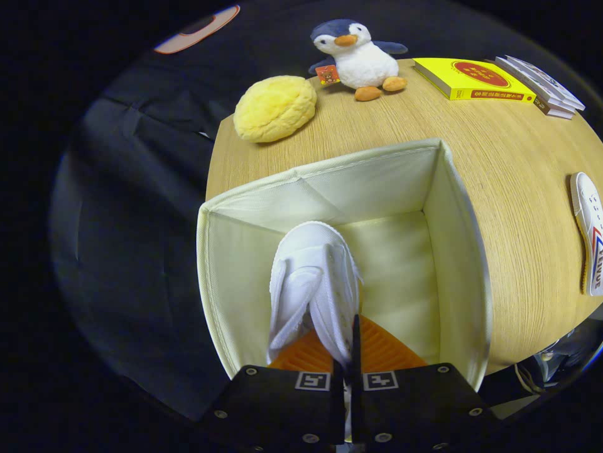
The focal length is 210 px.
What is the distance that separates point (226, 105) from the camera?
2.095ft

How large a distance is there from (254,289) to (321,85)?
0.483 meters

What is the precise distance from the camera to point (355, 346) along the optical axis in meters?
0.092

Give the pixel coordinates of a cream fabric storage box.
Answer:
(459, 252)

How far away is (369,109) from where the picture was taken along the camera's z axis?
0.307 metres

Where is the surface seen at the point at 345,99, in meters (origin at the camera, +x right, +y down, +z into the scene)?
(0.070, -0.294, 0.333)

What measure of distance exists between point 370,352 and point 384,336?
0.061ft

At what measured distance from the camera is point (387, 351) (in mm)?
82

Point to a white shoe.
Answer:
(315, 277)

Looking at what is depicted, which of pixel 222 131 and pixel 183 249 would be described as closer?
pixel 222 131

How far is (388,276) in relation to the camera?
23.5 centimetres

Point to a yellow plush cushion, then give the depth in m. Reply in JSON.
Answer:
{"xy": [274, 109], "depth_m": 0.284}

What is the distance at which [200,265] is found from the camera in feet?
0.537

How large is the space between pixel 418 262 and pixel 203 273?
0.235 meters

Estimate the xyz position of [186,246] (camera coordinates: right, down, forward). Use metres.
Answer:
(-0.455, 0.080, 0.717)

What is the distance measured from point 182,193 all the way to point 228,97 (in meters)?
0.449

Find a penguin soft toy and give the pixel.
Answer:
[360, 58]

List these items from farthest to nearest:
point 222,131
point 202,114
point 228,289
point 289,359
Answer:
point 202,114, point 222,131, point 228,289, point 289,359

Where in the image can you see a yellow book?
(472, 78)

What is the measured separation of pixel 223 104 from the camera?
2.075ft

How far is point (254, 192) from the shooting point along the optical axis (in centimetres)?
15.4

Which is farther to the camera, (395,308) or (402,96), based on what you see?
(402,96)
